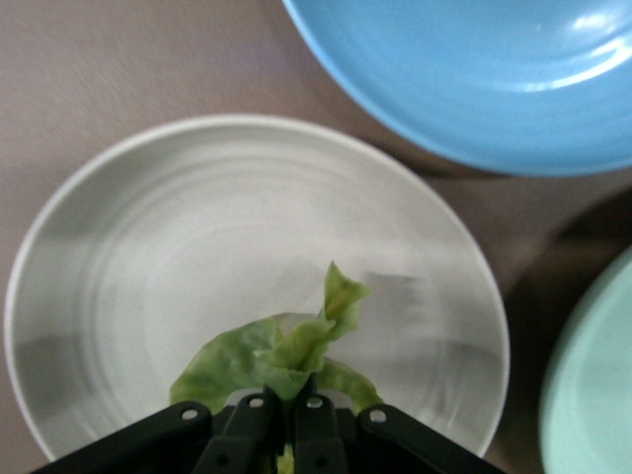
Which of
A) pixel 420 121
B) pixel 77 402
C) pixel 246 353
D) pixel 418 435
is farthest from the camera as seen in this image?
pixel 77 402

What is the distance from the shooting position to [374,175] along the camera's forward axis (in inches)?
5.25

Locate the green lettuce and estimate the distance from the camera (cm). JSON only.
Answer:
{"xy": [296, 352], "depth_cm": 13.7}

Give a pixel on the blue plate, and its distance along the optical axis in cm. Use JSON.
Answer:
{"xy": [475, 68], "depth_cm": 13.2}

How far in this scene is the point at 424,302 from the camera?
0.154 m

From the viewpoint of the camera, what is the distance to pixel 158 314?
168 mm

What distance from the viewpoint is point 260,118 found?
0.418 ft

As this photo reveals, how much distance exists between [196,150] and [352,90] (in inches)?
2.39

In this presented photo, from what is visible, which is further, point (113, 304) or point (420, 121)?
point (113, 304)

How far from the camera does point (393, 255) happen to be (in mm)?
152

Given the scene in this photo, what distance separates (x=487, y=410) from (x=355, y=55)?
5.48 inches

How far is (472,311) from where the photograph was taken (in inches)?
5.63

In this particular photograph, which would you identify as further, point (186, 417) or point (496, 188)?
point (496, 188)

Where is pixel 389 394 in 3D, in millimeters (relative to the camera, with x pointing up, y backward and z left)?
(-67, -168, -31)

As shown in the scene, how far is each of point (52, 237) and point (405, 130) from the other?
0.135 meters

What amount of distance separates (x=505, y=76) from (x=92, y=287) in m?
0.181

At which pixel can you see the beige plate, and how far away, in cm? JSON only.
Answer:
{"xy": [177, 247], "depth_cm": 15.9}

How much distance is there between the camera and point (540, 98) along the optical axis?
0.434 ft

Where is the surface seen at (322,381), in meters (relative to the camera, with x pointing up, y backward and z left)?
(-0.055, -0.148, -0.001)

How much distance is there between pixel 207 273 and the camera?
0.162 metres
